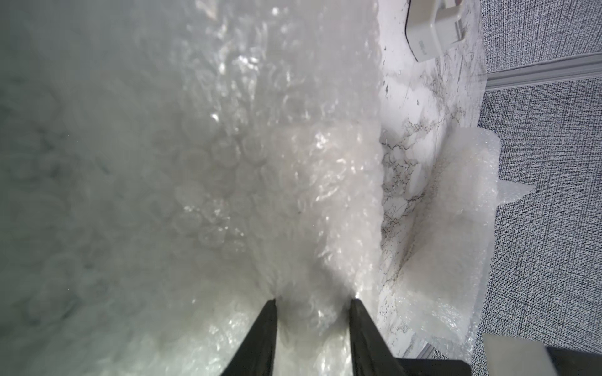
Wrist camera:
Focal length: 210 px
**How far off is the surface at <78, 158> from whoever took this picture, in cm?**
Approximately 6.1 centimeters.

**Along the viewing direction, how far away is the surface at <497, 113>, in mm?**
Its depth is about 595 millimeters.

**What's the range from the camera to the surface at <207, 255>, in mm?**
It's about 93 millimeters away.

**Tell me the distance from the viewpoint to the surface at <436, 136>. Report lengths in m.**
The surface at <436, 136> sits about 0.293 meters away.

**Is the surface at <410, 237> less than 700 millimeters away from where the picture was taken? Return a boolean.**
True

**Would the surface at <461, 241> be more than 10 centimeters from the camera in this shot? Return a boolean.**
True

